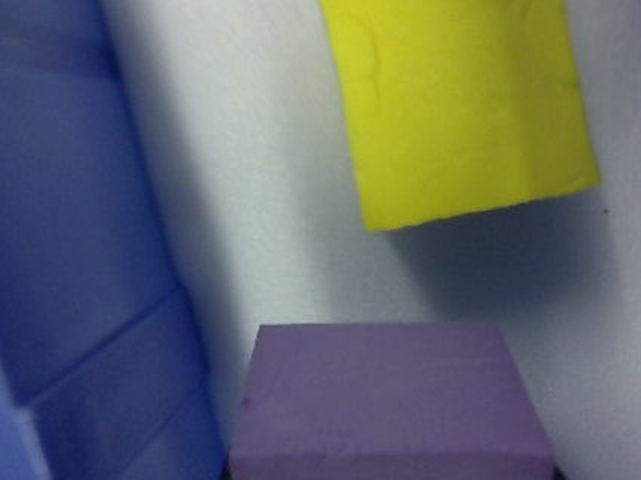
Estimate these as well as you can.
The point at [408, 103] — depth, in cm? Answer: 16.8
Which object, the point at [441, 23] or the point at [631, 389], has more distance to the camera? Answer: point at [631, 389]
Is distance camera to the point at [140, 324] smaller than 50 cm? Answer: yes
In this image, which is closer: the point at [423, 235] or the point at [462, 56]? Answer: point at [462, 56]
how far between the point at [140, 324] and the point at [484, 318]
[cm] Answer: 11.3
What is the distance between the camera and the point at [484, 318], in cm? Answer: 23.8
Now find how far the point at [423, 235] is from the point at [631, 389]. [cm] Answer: 8.8
